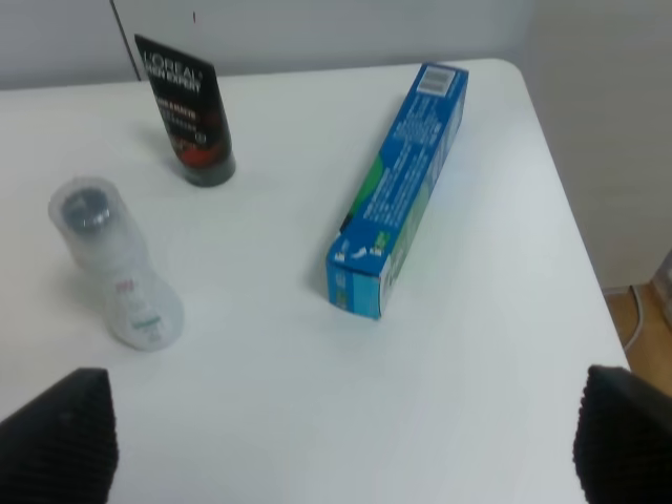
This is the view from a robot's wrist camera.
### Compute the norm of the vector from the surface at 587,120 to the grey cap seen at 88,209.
65.6 cm

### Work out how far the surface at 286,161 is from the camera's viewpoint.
58.8 cm

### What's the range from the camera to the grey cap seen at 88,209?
34.4 cm

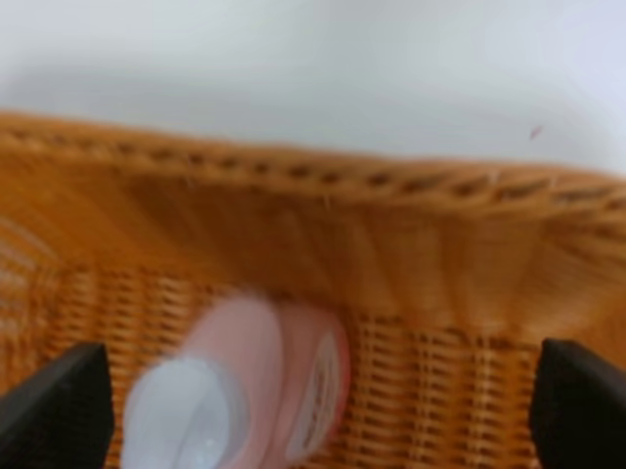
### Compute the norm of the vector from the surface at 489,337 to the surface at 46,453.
19.6 cm

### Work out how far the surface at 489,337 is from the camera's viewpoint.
24.9 cm

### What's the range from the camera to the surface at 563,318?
23.1 cm

